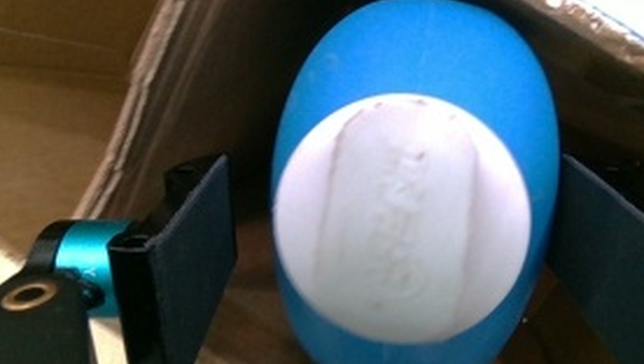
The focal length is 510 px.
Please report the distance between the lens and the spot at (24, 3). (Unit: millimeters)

186 mm

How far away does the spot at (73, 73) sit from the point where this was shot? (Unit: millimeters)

228 mm

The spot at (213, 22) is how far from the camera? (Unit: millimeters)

108 mm

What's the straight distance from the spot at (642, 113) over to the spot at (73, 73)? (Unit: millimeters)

221 mm

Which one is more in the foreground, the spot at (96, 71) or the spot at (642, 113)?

the spot at (642, 113)

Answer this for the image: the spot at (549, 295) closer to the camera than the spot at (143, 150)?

no

